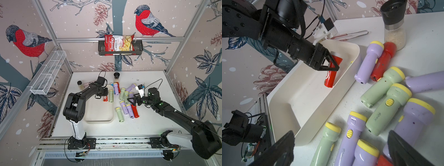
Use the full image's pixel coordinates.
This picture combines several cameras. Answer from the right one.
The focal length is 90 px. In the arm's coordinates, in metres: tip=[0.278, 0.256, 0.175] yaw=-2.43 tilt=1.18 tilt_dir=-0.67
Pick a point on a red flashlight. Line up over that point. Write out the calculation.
Red flashlight: at (331, 74)
Spot straight below the gripper: (367, 148)
Error right in the picture ~ -0.091 m
Error up in the picture ~ 0.207 m
Picture right, in the arm's axes = (cos(yaw), sin(yaw)) = (cos(-2.43), sin(-2.43)) = (-0.757, -0.653)
Picture up, in the arm's axes = (-sin(yaw), cos(yaw)) = (0.653, -0.757)
Move = error right * picture right + error up * picture up = -0.091 * (-0.757, -0.653) + 0.207 * (0.653, -0.757) = (0.204, -0.097) m
Target = tip + move = (0.278, 0.256) + (0.204, -0.097) = (0.482, 0.159) m
Length of the move = sqrt(0.204**2 + (-0.097)**2) = 0.226 m
Lined up already (within 0.02 m)? 0.226 >= 0.02, so no
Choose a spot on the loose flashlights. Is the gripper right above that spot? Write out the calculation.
Loose flashlights: at (387, 100)
Spot straight below the gripper: (367, 148)
Error right in the picture ~ 0.059 m
Error up in the picture ~ 0.084 m
Picture right, in the arm's axes = (cos(yaw), sin(yaw)) = (cos(-2.43), sin(-2.43)) = (-0.757, -0.653)
Picture up, in the arm's axes = (-sin(yaw), cos(yaw)) = (0.653, -0.757)
Move = error right * picture right + error up * picture up = 0.059 * (-0.757, -0.653) + 0.084 * (0.653, -0.757) = (0.010, -0.102) m
Target = tip + move = (0.278, 0.256) + (0.010, -0.102) = (0.288, 0.154) m
Length of the move = sqrt(0.010**2 + (-0.102)**2) = 0.102 m
Lined up (within 0.02 m)? 0.102 >= 0.02, so no
